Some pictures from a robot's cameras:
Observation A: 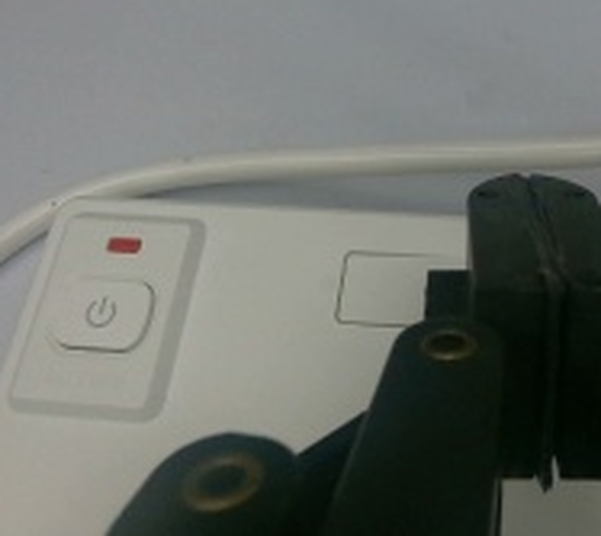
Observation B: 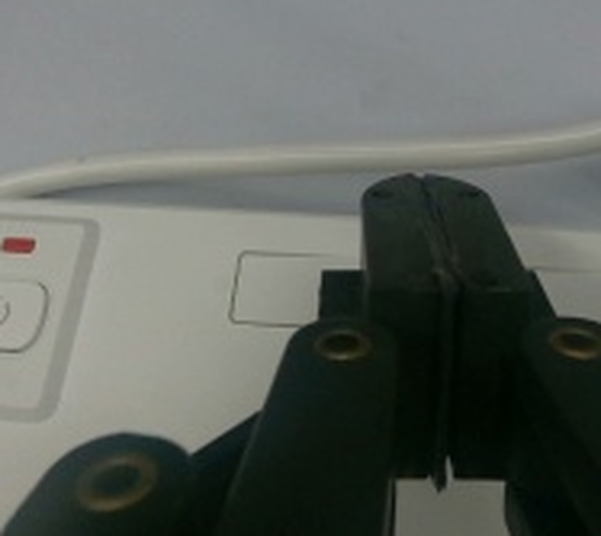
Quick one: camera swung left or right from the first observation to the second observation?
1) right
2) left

1) right

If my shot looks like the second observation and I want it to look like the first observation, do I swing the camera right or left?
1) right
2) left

2) left

